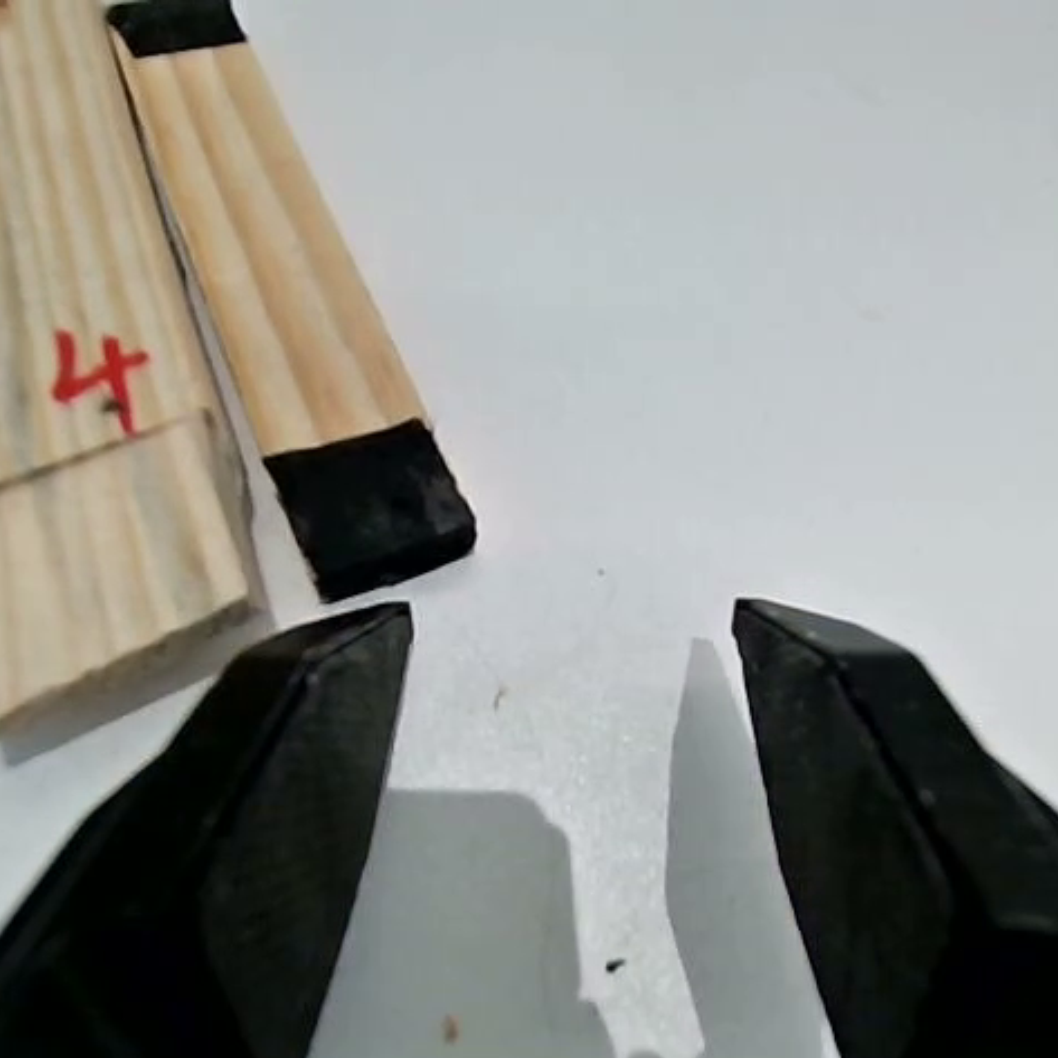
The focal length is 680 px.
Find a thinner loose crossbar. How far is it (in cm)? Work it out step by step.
Pixel: (291, 291)
Opposite edges: (214, 313), (350, 256)
Size in pixels = √((350 - 214)² + (313 - 256)²) = 147 px
Actual size ≈ 2.8 cm
Depth = focal length × actual size / size in pixels = 680 × 2.8 / 147 = 13.0 cm
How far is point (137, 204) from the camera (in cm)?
13.1
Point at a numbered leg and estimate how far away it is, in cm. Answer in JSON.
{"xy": [43, 359], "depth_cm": 11.5}
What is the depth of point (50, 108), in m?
0.14
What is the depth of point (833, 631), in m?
0.08
